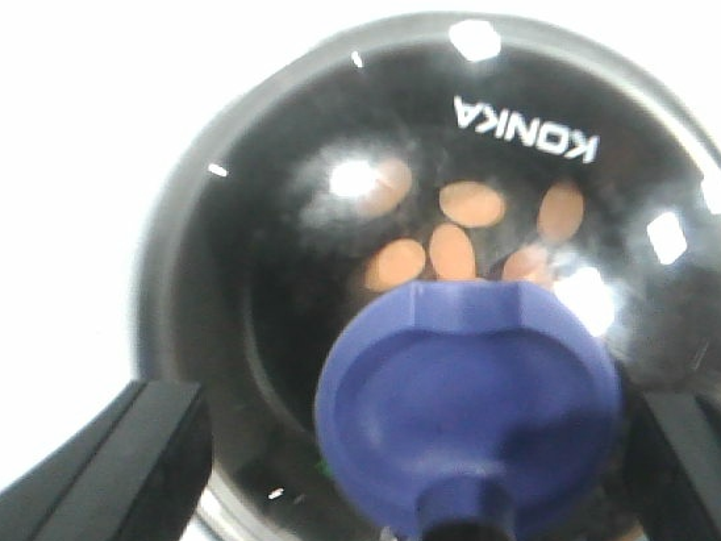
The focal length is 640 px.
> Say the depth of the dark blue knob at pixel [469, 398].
13.8cm
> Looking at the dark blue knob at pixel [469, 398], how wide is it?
6.1cm
